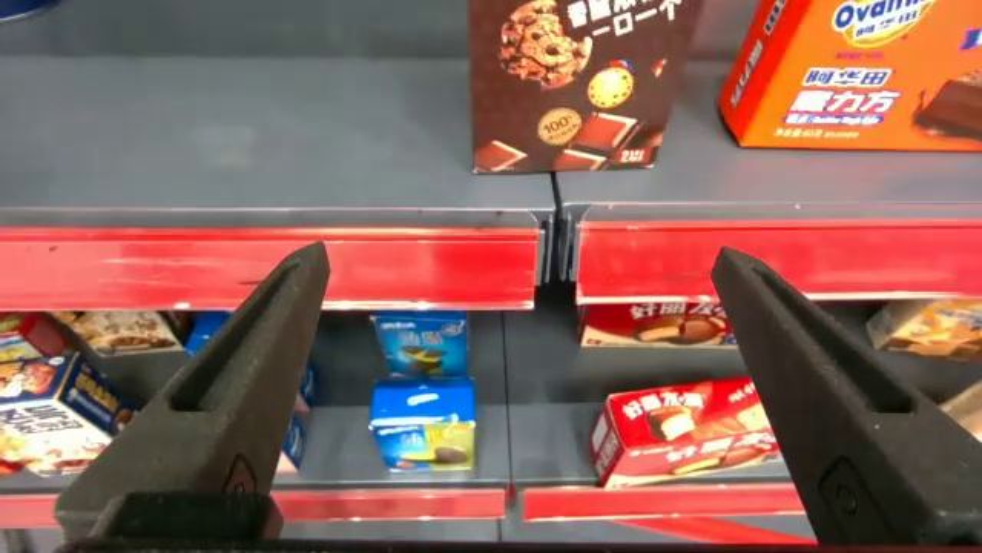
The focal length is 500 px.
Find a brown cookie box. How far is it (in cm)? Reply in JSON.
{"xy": [576, 77], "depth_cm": 20.0}
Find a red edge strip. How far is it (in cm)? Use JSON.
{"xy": [184, 269], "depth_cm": 22.5}
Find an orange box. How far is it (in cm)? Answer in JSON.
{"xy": [860, 69], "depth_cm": 21.3}
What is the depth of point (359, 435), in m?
0.530
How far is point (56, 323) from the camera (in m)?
0.549
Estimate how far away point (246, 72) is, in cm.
29.8
